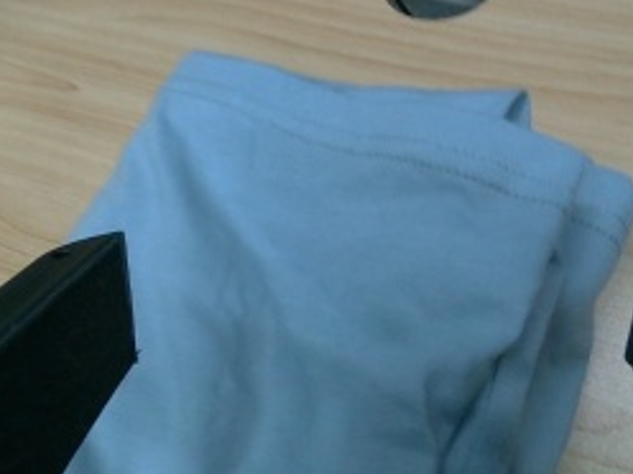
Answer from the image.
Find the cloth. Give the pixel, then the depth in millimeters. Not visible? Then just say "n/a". (x=333, y=312), 147 mm
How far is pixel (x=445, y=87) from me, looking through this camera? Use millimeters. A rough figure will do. 222
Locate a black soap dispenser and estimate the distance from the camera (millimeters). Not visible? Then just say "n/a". n/a
